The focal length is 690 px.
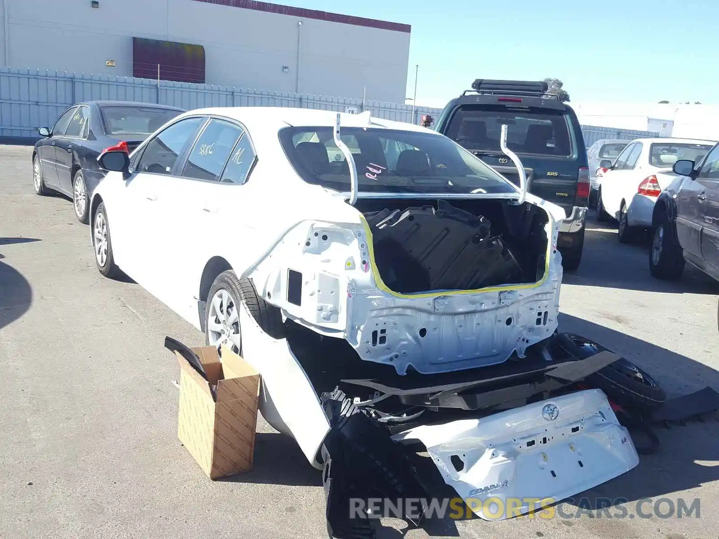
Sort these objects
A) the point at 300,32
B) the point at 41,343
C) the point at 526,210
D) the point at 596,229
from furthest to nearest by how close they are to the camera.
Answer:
the point at 300,32 > the point at 596,229 > the point at 41,343 > the point at 526,210

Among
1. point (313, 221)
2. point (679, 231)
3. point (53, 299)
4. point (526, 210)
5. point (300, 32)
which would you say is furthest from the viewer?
point (300, 32)

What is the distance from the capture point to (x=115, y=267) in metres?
6.58

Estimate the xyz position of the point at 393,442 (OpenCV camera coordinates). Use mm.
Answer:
(161, 812, 3221)

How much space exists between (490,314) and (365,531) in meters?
1.41

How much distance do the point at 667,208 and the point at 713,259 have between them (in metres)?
1.93

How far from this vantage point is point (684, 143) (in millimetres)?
11180

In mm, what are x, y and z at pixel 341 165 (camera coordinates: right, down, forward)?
(-107, -625, 4129)

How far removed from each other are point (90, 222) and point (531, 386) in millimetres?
5105

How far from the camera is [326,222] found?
341 centimetres

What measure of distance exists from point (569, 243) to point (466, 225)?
15.4 ft

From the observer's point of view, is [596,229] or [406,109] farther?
[406,109]

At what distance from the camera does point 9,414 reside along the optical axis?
3932 mm

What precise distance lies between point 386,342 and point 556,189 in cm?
466

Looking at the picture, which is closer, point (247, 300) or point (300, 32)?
point (247, 300)

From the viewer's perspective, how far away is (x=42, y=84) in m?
22.0

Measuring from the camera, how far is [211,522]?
3.04m

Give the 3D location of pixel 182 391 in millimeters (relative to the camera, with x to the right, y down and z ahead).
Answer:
(-945, 652, 3674)

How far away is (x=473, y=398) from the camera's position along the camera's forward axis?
327 cm

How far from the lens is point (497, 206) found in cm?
438

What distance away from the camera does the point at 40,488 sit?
3.21 metres

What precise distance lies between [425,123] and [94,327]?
8076 millimetres

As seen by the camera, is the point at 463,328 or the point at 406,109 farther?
the point at 406,109
